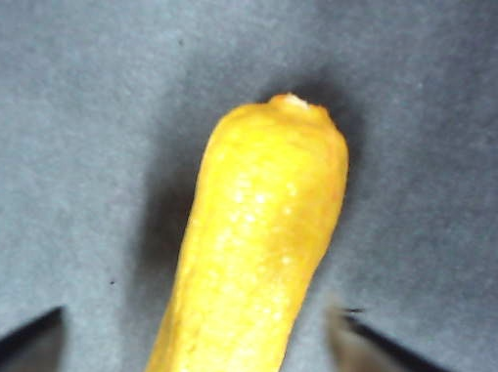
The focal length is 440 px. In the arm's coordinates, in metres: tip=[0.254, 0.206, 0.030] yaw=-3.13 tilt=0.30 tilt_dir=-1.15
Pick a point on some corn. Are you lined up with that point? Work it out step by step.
Corn: at (244, 283)
Going straight down, the gripper lands at: (200, 317)
Offset right in the image ≈ 0.013 m
Offset up in the image ≈ 0.014 m
Image right, in the arm's axes = (cos(yaw), sin(yaw)) = (cos(-3.13), sin(-3.13)) = (-1.000, -0.012)
Image up, in the arm's axes = (-sin(yaw), cos(yaw)) = (0.012, -1.000)
Move = offset right × image right + offset up × image up = 0.013 × (-1.000, -0.012) + 0.014 × (0.012, -1.000) = (-0.013, -0.014) m
Target = tip + move = (0.254, 0.206) + (-0.013, -0.014) = (0.241, 0.192) m
Length of the move = √((-0.013)² + (-0.014)²) = 0.019 m
Lined up (within 0.02 m)? 0.019 < 0.02, so yes
